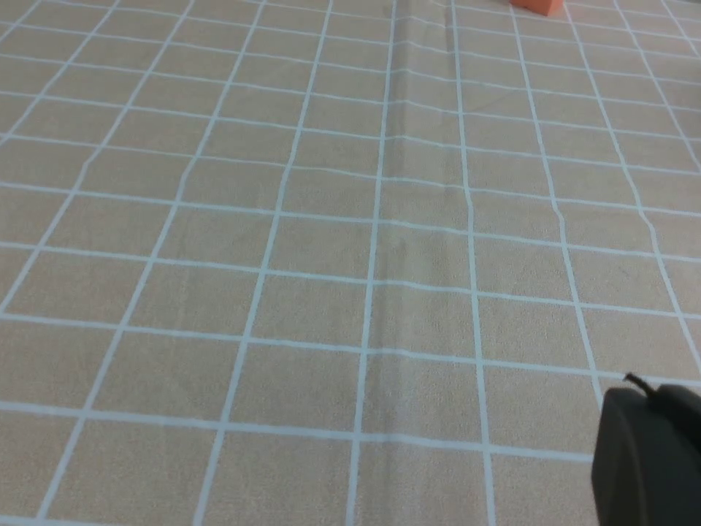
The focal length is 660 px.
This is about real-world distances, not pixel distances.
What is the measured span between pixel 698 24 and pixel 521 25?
18.9 cm

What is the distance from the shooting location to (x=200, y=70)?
1.408ft

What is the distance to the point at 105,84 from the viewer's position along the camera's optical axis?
40.3 centimetres

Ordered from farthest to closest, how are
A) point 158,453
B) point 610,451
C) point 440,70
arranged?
1. point 440,70
2. point 158,453
3. point 610,451

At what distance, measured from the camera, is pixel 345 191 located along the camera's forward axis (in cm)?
35.2

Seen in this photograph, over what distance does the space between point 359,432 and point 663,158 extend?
0.289 metres

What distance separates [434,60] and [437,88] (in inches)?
1.69

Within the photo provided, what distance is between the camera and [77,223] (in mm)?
310

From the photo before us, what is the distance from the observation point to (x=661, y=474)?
82 mm

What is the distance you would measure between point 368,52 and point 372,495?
0.341m

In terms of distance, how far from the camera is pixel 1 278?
28.0 cm

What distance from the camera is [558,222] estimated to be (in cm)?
35.1

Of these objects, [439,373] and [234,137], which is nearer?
[439,373]

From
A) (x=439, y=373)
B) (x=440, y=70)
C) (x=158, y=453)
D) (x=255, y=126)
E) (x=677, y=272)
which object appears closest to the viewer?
(x=158, y=453)

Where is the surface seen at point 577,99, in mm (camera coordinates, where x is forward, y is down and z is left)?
(459, -115, -160)

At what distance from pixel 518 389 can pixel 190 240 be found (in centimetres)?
16.1

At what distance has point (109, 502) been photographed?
0.215m

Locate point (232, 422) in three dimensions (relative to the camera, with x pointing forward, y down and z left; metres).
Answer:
(0.241, 0.058, 0.042)

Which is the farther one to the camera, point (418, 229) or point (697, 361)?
point (418, 229)

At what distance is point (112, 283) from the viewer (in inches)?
11.22

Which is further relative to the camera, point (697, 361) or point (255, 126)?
point (255, 126)

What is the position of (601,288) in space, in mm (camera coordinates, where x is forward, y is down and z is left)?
(314, 13, -122)

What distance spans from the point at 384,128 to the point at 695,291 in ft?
0.647
